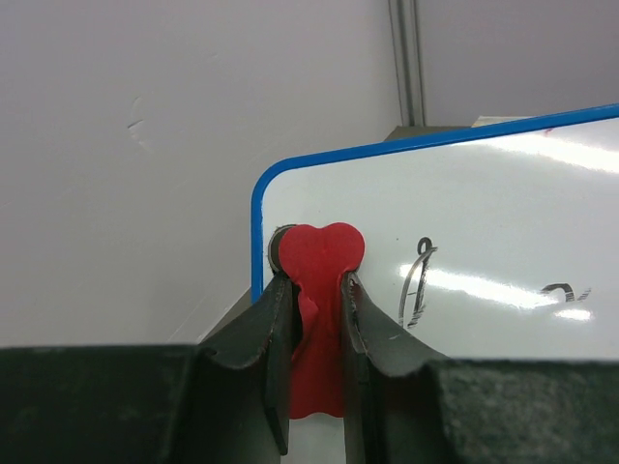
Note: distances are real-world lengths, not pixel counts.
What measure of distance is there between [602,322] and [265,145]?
0.289 meters

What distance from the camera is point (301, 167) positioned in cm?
16.6

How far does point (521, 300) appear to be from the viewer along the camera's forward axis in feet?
0.447

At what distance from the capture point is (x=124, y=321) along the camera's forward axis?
0.260m

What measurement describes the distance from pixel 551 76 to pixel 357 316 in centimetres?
52.3

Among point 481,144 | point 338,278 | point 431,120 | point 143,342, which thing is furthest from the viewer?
point 431,120

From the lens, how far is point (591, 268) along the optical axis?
0.439 ft

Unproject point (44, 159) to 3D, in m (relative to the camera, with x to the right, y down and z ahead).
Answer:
(-0.149, -0.041, 0.206)

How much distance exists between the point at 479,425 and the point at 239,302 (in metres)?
0.333

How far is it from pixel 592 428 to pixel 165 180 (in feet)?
0.915

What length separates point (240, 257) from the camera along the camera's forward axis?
1.133ft

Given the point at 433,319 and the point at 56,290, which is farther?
the point at 56,290

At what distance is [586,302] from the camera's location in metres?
0.132

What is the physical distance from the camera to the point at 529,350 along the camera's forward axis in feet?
0.432

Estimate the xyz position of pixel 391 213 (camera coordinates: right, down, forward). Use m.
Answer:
(0.031, -0.008, 0.153)

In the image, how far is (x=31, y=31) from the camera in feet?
0.634

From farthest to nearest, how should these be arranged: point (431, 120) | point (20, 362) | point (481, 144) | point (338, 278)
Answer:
point (431, 120)
point (481, 144)
point (338, 278)
point (20, 362)

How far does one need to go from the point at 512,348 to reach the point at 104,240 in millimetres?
234

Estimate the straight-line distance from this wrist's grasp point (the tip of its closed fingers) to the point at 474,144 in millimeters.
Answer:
85

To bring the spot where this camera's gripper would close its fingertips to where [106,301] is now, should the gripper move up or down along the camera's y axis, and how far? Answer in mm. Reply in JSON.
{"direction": "down", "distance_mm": 26}

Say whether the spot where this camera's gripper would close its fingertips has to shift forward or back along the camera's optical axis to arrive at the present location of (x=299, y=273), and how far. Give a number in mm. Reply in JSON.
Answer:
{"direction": "back", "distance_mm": 19}

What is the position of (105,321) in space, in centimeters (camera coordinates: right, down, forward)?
(-13.8, 5.9, 24.8)

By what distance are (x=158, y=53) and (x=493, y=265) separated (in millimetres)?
244

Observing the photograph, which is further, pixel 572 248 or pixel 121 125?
pixel 121 125

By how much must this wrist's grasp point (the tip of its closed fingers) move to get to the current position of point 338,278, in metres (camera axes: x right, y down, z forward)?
(0.007, -0.003, -0.019)

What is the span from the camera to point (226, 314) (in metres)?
0.340

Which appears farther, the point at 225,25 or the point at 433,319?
the point at 225,25
